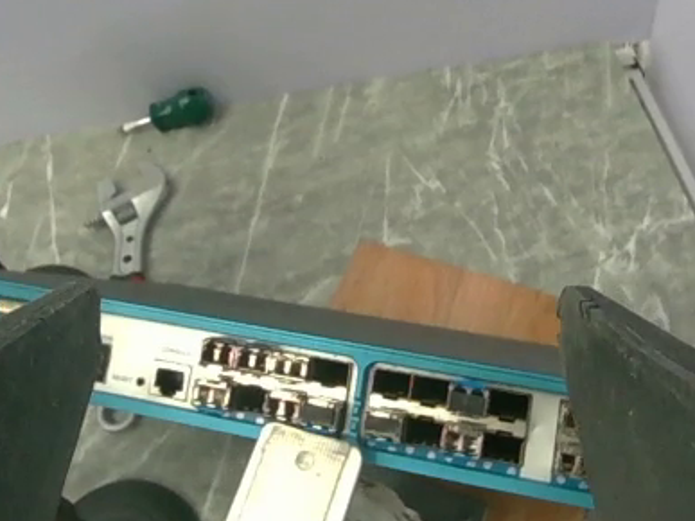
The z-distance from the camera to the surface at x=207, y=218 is 69.4 cm.
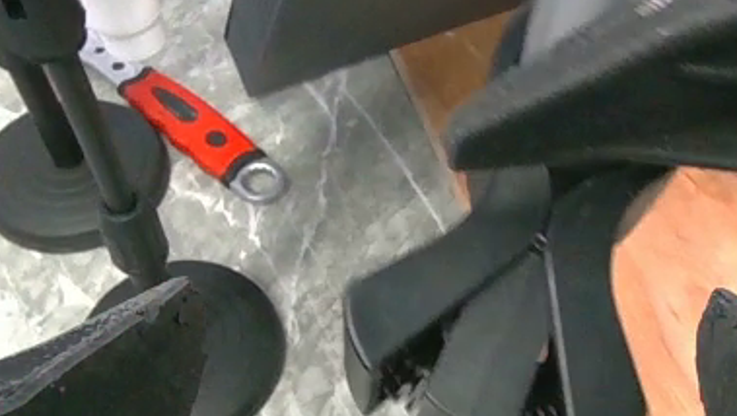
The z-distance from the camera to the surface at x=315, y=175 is 55.5 cm.
